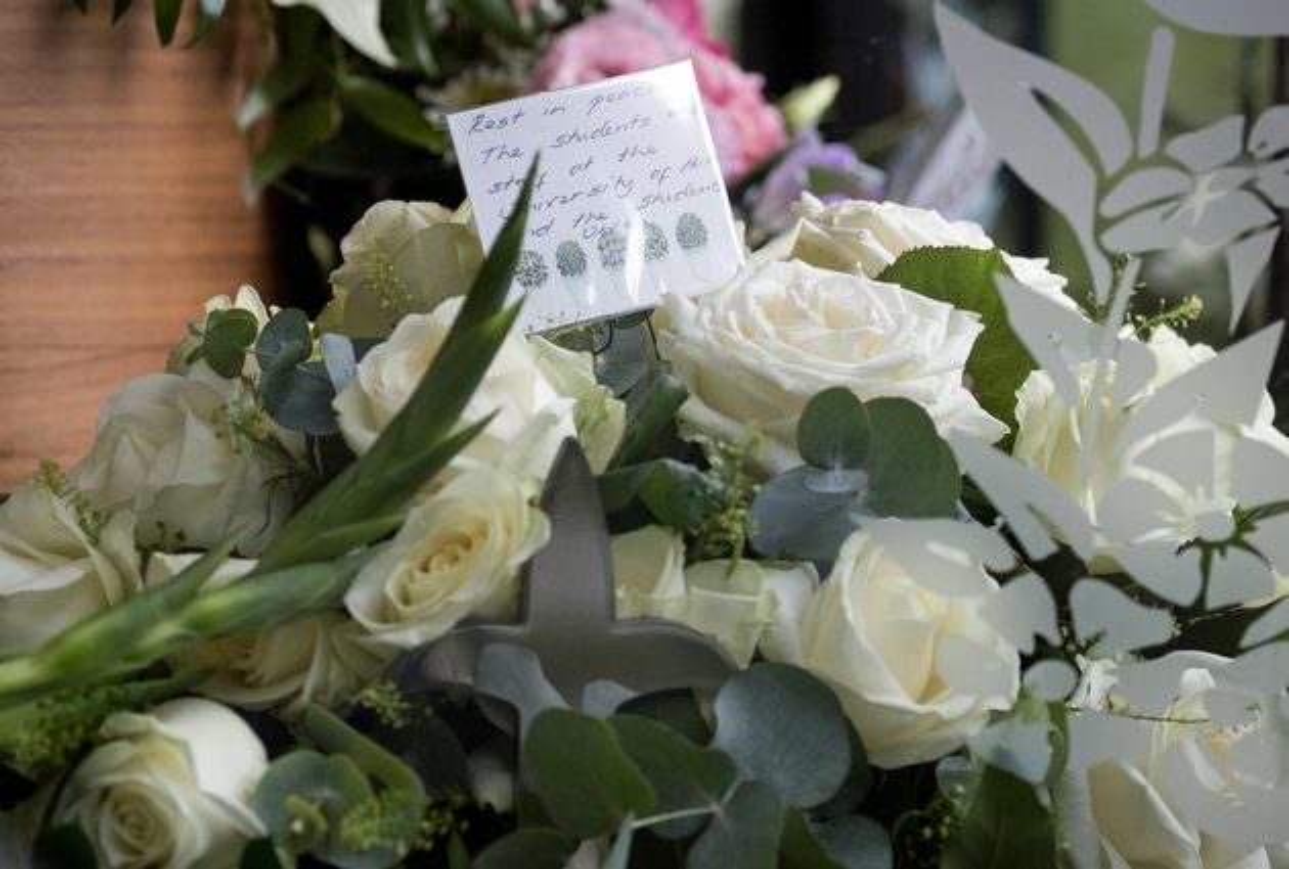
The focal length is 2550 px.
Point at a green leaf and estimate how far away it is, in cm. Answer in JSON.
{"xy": [416, 416], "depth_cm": 71.3}
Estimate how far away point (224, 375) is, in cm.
82.5
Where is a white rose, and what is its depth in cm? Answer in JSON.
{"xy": [815, 352], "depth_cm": 79.0}
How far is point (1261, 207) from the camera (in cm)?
75.9
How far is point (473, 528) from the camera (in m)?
0.725
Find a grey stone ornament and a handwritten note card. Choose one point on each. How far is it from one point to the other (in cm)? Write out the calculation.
Grey stone ornament: at (571, 612), depth ~ 72.7 cm
Handwritten note card: at (602, 195), depth ~ 84.8 cm
Gap in the image plane ~ 13.0 cm
Depth gap = 84.8 - 72.7 = 12.1 cm
Distance = sqrt(gap in the image plane**2 + depth gap**2) = sqrt(13.0**2 + 12.1**2) = 17.8 cm
